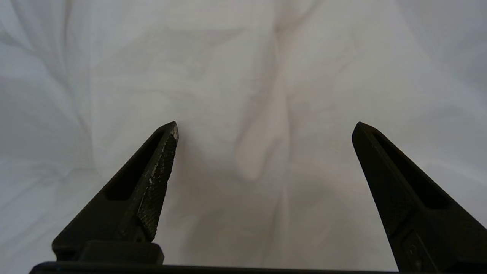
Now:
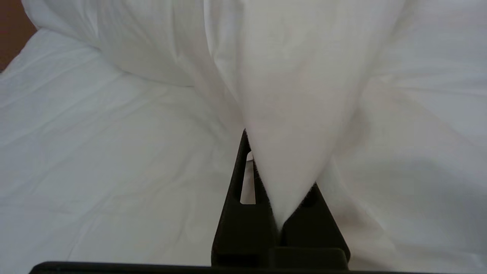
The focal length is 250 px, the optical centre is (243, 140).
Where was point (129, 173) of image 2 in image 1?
out of view
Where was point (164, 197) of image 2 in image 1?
out of view
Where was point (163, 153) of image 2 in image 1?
out of view
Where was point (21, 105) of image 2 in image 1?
out of view
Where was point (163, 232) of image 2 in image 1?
out of view
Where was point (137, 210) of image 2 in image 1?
out of view
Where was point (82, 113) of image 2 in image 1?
out of view
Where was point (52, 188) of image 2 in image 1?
out of view
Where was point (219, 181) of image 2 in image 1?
out of view
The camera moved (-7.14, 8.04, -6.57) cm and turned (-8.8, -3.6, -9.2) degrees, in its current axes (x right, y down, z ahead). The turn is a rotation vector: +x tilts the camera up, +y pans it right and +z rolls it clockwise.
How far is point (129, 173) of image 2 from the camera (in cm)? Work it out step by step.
In image 1: out of view, so can't triangulate
Estimated depth ≈ 32.3 cm
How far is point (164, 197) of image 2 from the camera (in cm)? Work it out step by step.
In image 1: out of view, so can't triangulate
Estimated depth ≈ 29.4 cm
